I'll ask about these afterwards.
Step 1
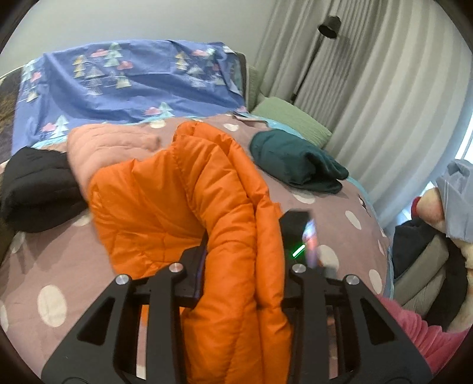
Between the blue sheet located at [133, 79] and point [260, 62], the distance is one hundred eleven centimetres.
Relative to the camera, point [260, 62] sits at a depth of one hundred thirty-one centimetres.
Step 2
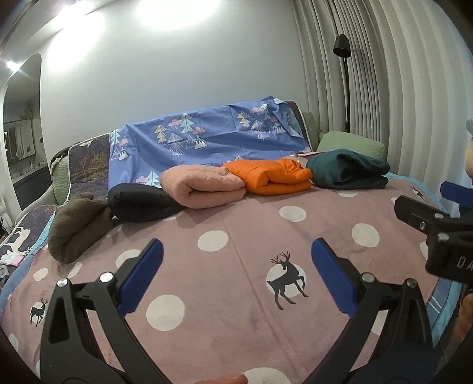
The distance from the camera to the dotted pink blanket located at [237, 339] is eighteen centimetres.
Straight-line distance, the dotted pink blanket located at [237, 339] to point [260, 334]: three centimetres.
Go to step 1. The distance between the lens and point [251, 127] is eighty-six centimetres.
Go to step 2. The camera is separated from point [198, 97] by one hundred thirty centimetres.
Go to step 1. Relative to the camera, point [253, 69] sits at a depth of one hundred eighteen centimetres.
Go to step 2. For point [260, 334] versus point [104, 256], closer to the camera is point [260, 334].
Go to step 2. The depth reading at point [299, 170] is fifty-seven centimetres.
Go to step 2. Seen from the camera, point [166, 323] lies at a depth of twenty centimetres.
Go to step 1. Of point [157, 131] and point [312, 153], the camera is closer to point [312, 153].
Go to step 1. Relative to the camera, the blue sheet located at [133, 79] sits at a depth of seventy-one centimetres.
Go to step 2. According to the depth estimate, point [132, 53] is one hundred two centimetres from the camera.
